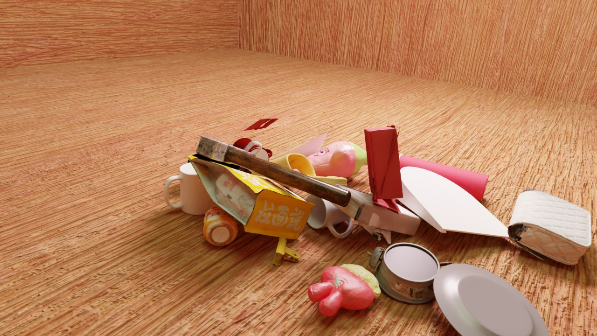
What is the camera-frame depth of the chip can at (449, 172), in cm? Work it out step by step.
Edge pixels: (399, 164), (485, 188)
Actual size across the line of sight: about 22.6 cm
Size in pixels = sqrt((485 - 399)^2 + (188 - 164)^2) = 89 px
Focal length: about 430 px
Depth = focal length * actual size / size in pixels = 430 * 22.6 / 89 = 109.2 cm
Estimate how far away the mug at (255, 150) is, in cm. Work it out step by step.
Edge pixels: (236, 140), (271, 156)
Actual size across the line of sight: about 10.2 cm
Size in pixels = sqrt((271 - 236)^2 + (156 - 140)^2) = 38 px
Depth = focal length * actual size / size in pixels = 430 * 10.2 / 38 = 115.4 cm
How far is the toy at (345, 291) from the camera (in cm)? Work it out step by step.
Edge pixels: (324, 270), (365, 308)
Actual size across the line of sight: about 8.7 cm
Size in pixels = sqrt((365 - 324)^2 + (308 - 270)^2) = 56 px
Depth = focal length * actual size / size in pixels = 430 * 8.7 / 56 = 66.8 cm
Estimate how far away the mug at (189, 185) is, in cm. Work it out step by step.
Edge pixels: (179, 167), (205, 212)
Actual size across the line of sight: about 11.0 cm
Size in pixels = sqrt((205 - 179)^2 + (212 - 167)^2) = 52 px
Depth = focal length * actual size / size in pixels = 430 * 11.0 / 52 = 91.0 cm
